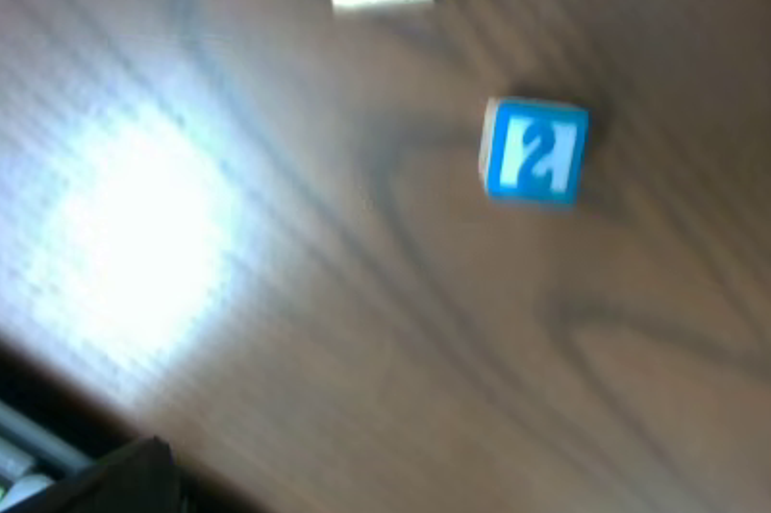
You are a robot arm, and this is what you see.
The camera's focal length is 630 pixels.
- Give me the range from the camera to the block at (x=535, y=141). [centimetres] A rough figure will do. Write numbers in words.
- twenty centimetres
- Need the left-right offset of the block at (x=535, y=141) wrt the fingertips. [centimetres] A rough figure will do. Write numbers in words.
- two centimetres right
